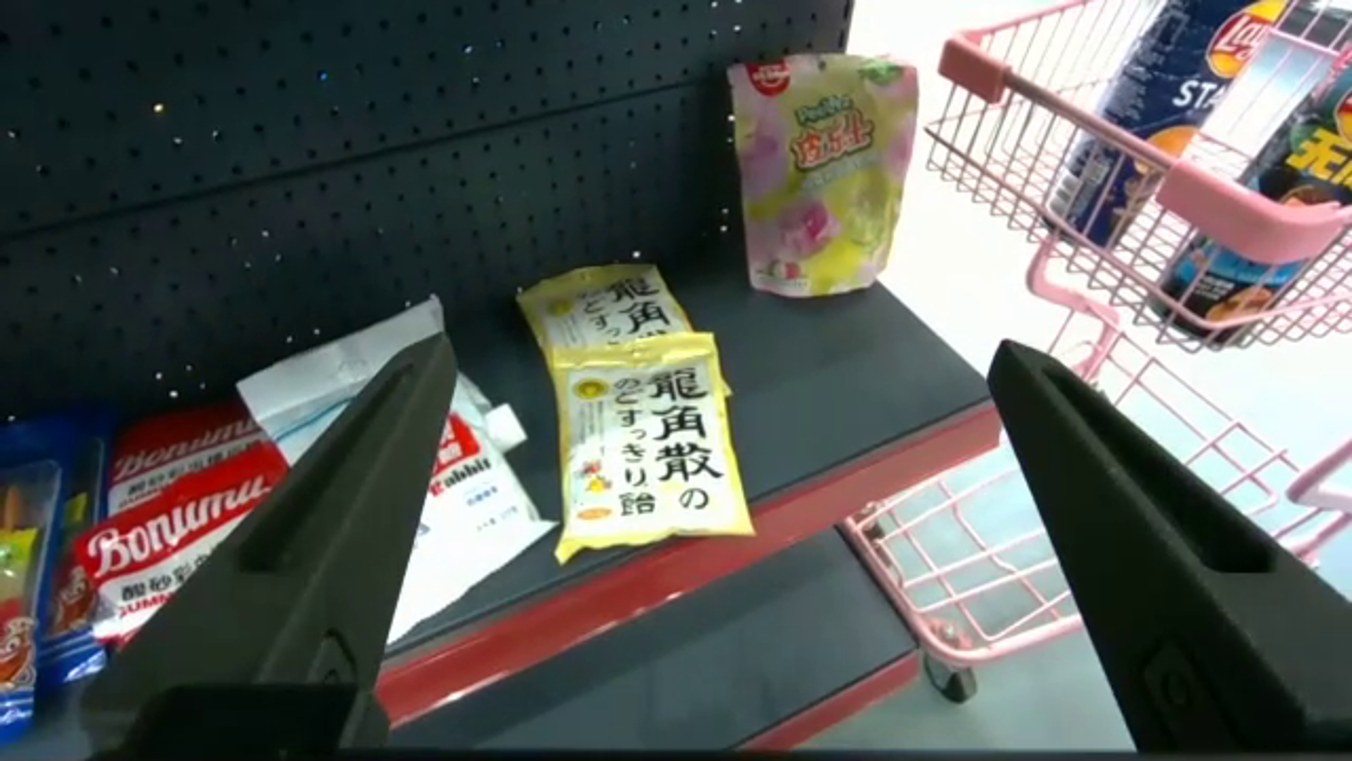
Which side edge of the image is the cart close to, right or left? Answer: right
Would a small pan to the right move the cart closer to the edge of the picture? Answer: no
